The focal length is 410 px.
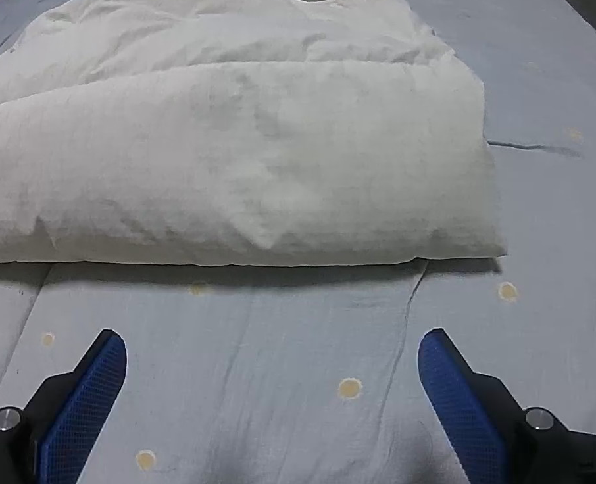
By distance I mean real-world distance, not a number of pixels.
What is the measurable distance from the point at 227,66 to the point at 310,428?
8.12 inches

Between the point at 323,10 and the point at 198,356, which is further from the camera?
the point at 323,10

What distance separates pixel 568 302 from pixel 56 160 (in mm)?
341

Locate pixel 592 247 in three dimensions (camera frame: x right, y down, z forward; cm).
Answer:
(22.2, 0.6, 24.9)

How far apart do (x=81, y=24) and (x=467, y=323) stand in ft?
1.187

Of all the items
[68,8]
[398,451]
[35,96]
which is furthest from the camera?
[68,8]

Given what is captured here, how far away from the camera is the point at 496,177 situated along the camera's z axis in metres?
0.293

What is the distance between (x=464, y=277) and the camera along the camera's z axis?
0.798 ft

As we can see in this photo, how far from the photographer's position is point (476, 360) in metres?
0.212

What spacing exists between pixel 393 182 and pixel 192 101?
118mm

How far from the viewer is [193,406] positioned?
8.42 inches

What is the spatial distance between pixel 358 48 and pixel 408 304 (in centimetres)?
15.6

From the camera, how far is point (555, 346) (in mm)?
211

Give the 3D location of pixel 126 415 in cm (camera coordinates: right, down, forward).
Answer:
(-10.0, 10.4, 21.1)

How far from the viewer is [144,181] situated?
212 millimetres

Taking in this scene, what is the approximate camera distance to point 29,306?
0.260m

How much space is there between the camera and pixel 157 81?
0.214m

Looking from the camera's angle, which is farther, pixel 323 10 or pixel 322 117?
pixel 323 10

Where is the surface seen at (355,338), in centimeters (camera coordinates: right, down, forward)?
(3.3, 5.6, 22.9)

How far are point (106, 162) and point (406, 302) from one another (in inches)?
7.64

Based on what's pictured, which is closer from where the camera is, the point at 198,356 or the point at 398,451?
the point at 398,451

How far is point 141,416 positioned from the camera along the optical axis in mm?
211

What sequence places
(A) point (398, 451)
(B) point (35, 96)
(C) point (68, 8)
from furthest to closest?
(C) point (68, 8) → (B) point (35, 96) → (A) point (398, 451)
